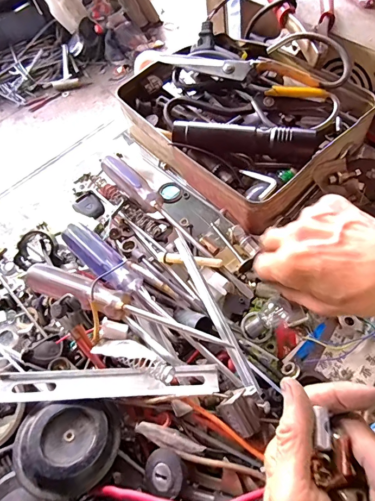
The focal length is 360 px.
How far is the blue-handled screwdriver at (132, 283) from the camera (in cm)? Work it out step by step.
Opposite edges: (68, 225), (255, 382)
True size across the view: about 21.4 cm
Apparent size = sqrt((255 - 68)^2 + (382 - 225)^2) = 244 px
Depth = focal length * true size / apparent size = 360 * 21.4 / 244 = 31.6 cm
